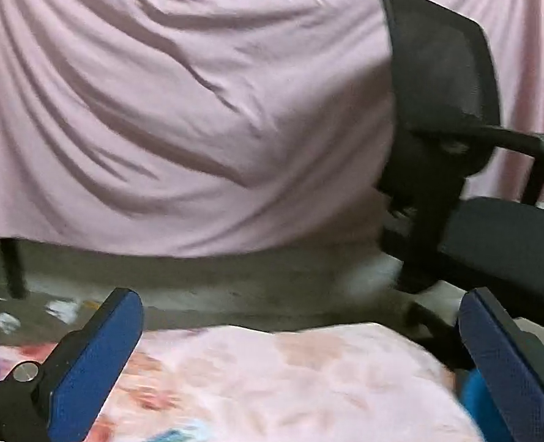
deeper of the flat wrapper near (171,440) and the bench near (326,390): the bench
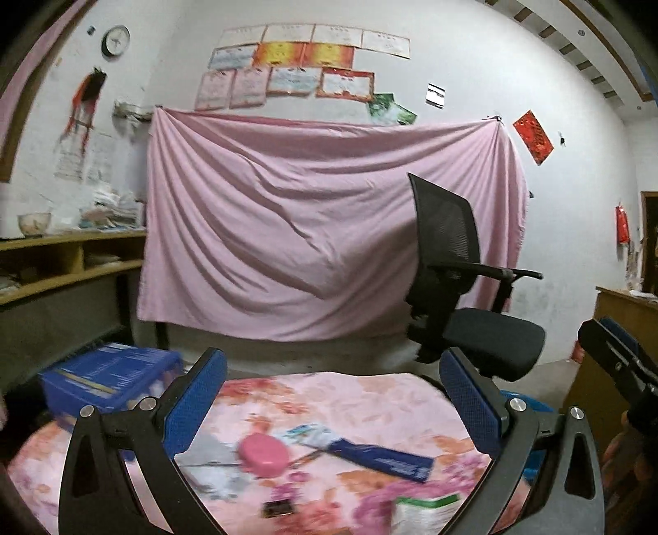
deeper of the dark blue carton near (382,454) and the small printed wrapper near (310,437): the small printed wrapper
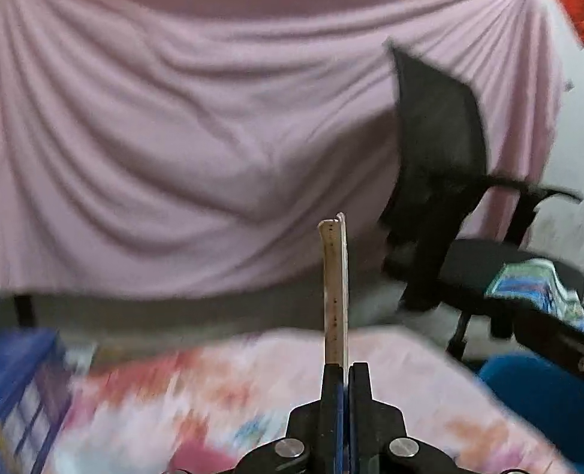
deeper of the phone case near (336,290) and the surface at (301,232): the surface at (301,232)
